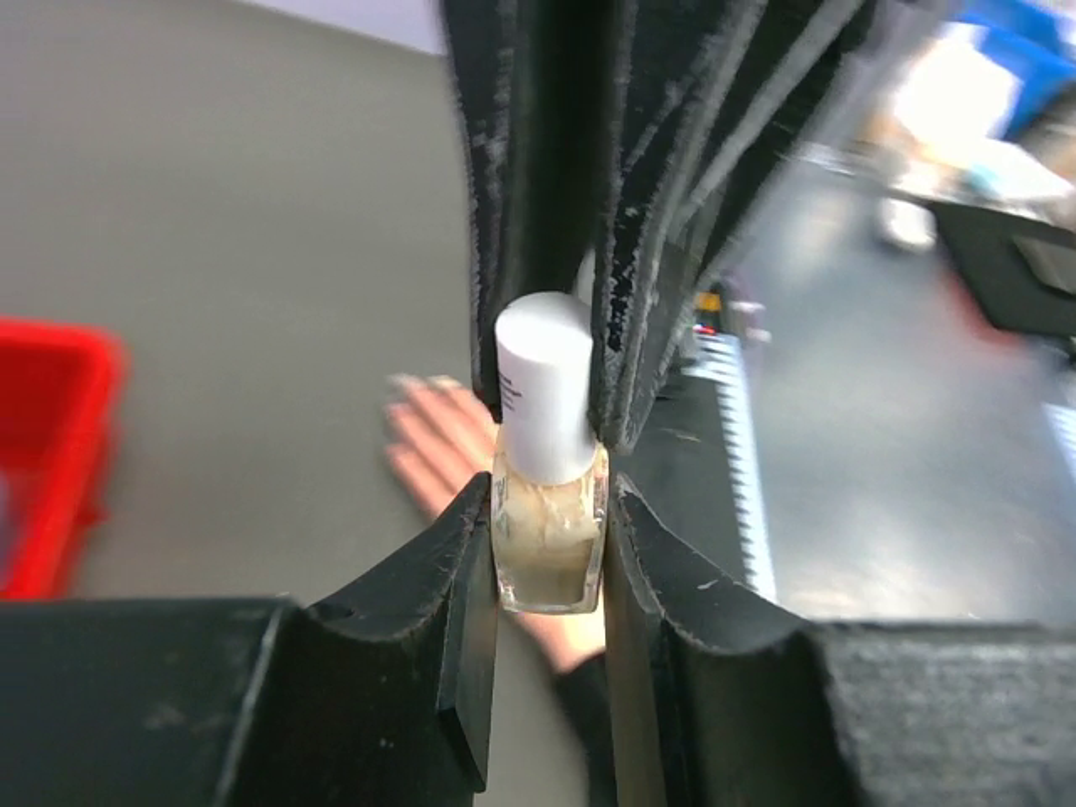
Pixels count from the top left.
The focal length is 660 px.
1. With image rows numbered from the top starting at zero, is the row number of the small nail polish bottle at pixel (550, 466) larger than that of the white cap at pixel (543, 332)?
yes
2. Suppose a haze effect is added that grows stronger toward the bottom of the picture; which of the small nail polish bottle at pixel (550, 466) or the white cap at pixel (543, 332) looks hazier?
the small nail polish bottle
